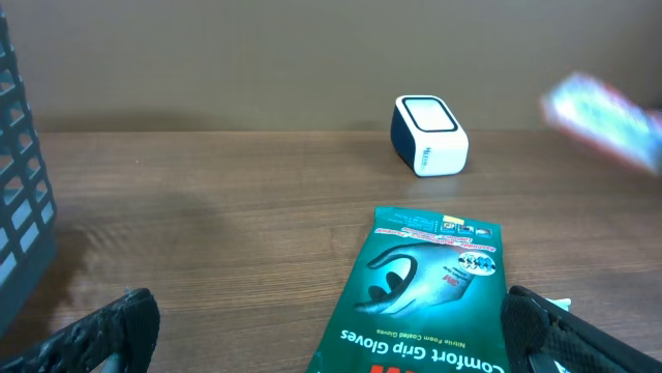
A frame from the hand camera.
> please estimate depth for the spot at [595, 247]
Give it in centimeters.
39.0 centimeters
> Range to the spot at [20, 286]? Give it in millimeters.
260 millimeters
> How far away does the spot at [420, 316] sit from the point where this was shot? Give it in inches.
10.3 inches
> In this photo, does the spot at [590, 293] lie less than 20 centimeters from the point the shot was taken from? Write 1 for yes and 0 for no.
0
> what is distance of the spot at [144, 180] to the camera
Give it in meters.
0.436 meters
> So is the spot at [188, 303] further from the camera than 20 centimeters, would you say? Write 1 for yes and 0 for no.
1
